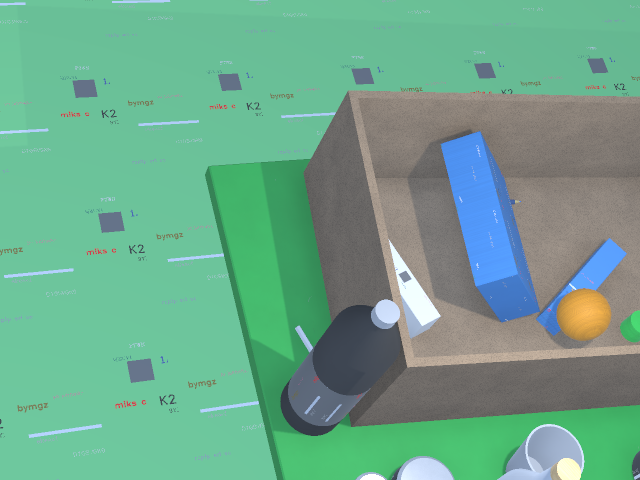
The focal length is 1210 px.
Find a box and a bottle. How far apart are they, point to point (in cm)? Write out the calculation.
Box: pixel (489, 228), depth ~ 167.1 cm
Bottle: pixel (342, 367), depth ~ 144.0 cm
Offset across the image ~ 26.6 cm
Depth offset = 167.1 - 144.0 = 23.1 cm
Total distance = sqrt(offset across the image**2 + depth offset**2) = sqrt(26.6**2 + 23.1**2) = 35.2 cm
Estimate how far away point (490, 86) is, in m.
3.100
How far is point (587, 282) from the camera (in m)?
1.821
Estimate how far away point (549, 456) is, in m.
1.683
